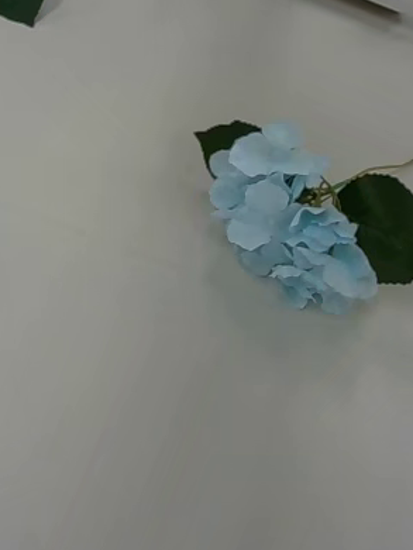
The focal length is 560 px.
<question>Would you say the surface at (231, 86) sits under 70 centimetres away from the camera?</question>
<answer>Yes</answer>
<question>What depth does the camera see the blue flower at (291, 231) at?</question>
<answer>42.4 centimetres</answer>
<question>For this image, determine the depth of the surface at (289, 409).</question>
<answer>42.6 centimetres</answer>
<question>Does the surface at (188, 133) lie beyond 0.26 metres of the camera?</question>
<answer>Yes</answer>
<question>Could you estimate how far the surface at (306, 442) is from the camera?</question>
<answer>41.6 centimetres</answer>
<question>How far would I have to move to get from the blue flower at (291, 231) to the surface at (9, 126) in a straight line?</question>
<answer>27.3 centimetres</answer>
